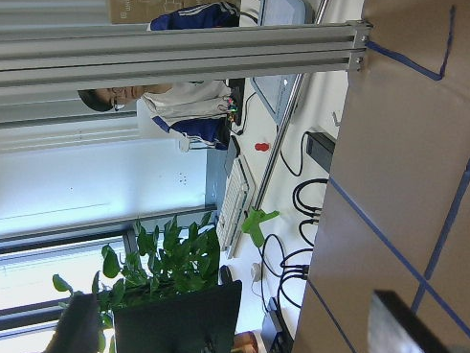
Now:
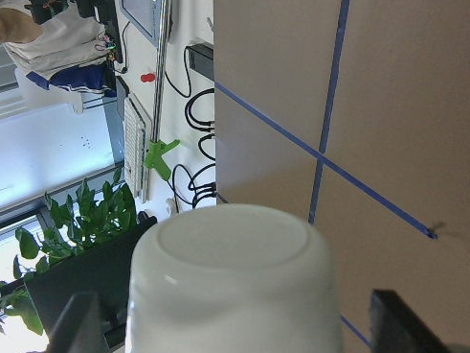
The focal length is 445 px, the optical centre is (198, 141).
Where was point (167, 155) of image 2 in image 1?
[264, 224]
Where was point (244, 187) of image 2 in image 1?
[337, 283]
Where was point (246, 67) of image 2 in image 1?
[364, 174]
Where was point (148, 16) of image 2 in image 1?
[276, 95]
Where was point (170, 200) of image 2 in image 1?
[257, 264]
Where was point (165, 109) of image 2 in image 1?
[272, 182]
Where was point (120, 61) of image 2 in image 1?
[238, 124]
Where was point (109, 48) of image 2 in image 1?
[231, 110]
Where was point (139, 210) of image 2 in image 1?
[222, 264]
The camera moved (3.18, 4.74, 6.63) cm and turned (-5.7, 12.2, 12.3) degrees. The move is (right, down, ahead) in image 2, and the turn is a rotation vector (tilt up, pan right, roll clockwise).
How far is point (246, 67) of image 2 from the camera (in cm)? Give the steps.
In image 1: (364, 174)
Lens distortion: small
Corrected for the turn = (364, 174) rotated by (5.7, -12.2, -12.3) degrees = (262, 105)
Shift in y = 105 − 67 = 38 px
Pixels from centre = 105 − 141 = -36 px
Depth = (focal length × move down − pixels from centre × move ahead) ÷ shift = (445 × 4.74 − (-36) × 6.63) ÷ 38 = (2109.3 − (-238.68)) ÷ 38 = 2347.98 ÷ 38 = 61.8 cm
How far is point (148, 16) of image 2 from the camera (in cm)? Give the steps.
In image 1: (276, 95)
Lens distortion: small
Corrected for the turn = (276, 95) rotated by (5.7, -12.2, -12.3) degrees = (165, 45)
Shift in y = 45 − 16 = 29 px
Pixels from centre = 45 − 141 = -96 px
Depth = (focal length × move down − pixels from centre × move ahead) ÷ shift = (445 × 4.74 − (-96) × 6.63) ÷ 29 = (2109.3 − (-636.48)) ÷ 29 = 2745.78 ÷ 29 = 94.7 cm
